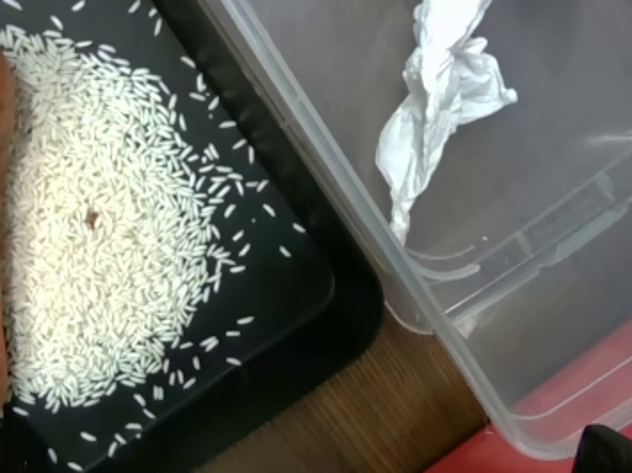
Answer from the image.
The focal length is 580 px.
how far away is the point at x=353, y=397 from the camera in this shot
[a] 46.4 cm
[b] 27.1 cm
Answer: [b] 27.1 cm
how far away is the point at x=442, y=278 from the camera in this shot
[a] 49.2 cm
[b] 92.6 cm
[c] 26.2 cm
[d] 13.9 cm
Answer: [c] 26.2 cm
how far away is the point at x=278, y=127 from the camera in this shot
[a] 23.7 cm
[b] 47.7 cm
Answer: [a] 23.7 cm
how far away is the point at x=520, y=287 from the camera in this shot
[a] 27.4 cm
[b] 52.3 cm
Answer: [a] 27.4 cm
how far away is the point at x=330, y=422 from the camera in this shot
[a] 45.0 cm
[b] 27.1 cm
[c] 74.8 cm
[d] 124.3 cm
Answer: [b] 27.1 cm
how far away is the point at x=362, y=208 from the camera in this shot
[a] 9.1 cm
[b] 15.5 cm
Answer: [b] 15.5 cm
